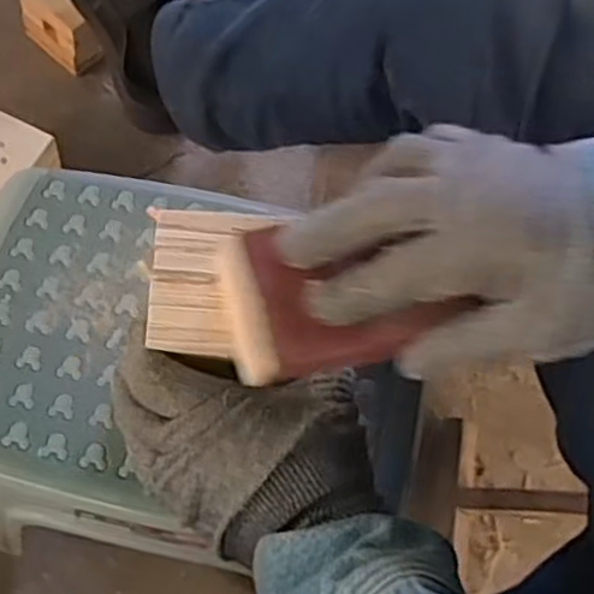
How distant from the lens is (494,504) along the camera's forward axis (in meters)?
0.748

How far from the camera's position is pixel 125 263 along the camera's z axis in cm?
51.3

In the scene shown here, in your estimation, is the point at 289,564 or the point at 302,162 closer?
the point at 289,564

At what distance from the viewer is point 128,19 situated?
0.810 meters

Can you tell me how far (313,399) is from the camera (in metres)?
0.416

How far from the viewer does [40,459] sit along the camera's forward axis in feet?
1.506

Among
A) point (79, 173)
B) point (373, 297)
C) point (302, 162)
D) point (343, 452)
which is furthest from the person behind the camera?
point (302, 162)

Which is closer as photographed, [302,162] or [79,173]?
[79,173]

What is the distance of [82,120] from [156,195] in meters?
0.431

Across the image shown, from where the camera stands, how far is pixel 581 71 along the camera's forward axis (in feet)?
1.562

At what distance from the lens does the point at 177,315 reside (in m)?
0.408

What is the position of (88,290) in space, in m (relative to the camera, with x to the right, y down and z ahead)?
(-0.136, -0.004, 0.503)

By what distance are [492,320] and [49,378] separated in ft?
0.870

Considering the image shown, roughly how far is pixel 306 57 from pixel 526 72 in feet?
0.628

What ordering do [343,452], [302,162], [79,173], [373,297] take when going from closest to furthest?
[373,297] < [343,452] < [79,173] < [302,162]

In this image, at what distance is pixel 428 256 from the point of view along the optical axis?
1.159 feet

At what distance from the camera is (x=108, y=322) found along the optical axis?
1.633 feet

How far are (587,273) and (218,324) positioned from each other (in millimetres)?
172

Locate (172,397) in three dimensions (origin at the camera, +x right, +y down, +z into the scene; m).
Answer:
(-0.064, 0.051, 0.402)

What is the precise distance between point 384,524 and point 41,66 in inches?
29.78

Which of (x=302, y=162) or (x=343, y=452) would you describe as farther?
(x=302, y=162)

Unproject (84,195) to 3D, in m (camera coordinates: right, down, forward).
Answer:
(-0.146, -0.070, 0.527)

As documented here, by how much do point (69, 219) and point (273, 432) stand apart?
221 mm
